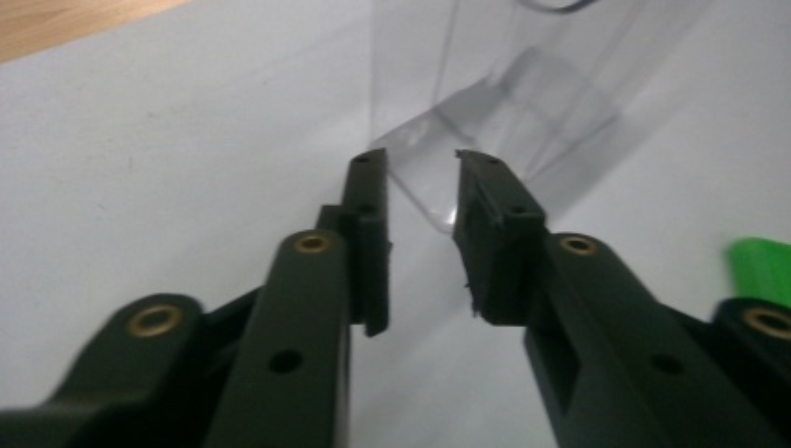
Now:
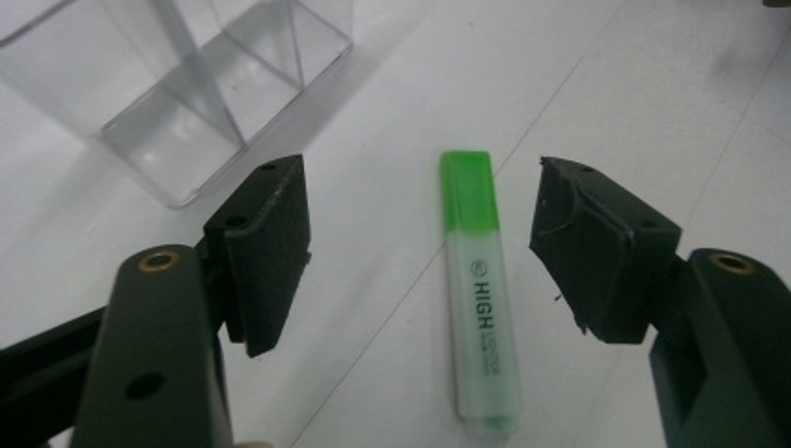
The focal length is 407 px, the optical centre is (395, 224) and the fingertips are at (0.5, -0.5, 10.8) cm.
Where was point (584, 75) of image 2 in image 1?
out of view
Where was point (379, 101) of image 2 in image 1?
[652, 172]
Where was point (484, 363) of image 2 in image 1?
out of view
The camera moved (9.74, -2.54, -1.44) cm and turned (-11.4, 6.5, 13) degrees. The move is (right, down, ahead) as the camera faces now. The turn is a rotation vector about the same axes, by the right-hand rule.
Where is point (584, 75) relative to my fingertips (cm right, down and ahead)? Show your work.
Match in image 1: out of view, so can't triangulate
Depth ≈ 22.9 cm
Right of the camera ≈ 10.8 cm
Down from the camera ≈ -8.5 cm
Offset = (right, down, depth) - fingertips = (10.8, -8.5, 22.9) - (0.5, -0.5, 10.8) = (10.3, -8.0, 12.1) cm
Would closing now pinch that exact spot? no
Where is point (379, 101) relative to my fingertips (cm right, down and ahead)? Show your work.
Match in image 1: (652, 172)
Lens distortion: small
Corrected for the turn = (652, 172) rotated by (11.4, -6.5, -13) degrees = (578, 40)
Parallax in x = 578 - 379 = 199 px
Pixels from centre = 578 - 395 = 183 px
Depth = (focal length * move right - pixels from centre * move ahead) / parallax = (407 * 9.74 - 183 * (-1.44)) / 199 = (3964.18 - (-263.52)) / 199 = 4227.7 / 199 = 21.2 cm
Right of the camera = (x - centre x) * depth / focal length = (379 - 395) * 21.2 / 407 = -0.8 cm
Down from the camera = (y - centre y) * depth / focal length = (101 - 224) * 21.2 / 407 = -6.4 cm
Offset = (right, down, depth) - fingertips = (-0.8, -6.4, 21.2) - (0.5, -0.5, 10.8) = (-1.3, -5.9, 10.4) cm
Would closing now pinch that exact spot? no
